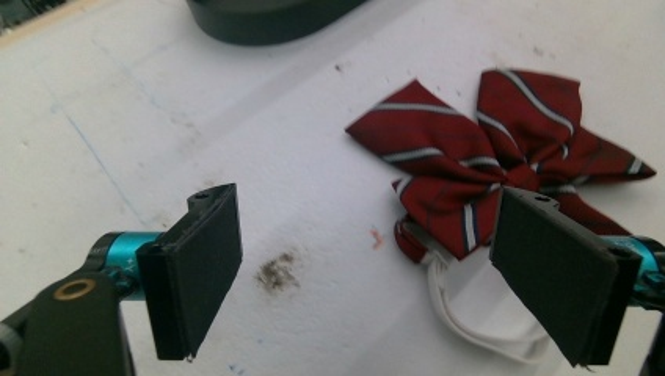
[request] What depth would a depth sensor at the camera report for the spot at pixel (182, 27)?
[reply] Roughly 299 millimeters
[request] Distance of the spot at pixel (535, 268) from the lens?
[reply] Roughly 83 millimeters
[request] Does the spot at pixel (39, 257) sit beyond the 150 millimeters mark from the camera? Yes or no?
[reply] Yes
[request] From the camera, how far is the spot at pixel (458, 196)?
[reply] Roughly 179 millimeters
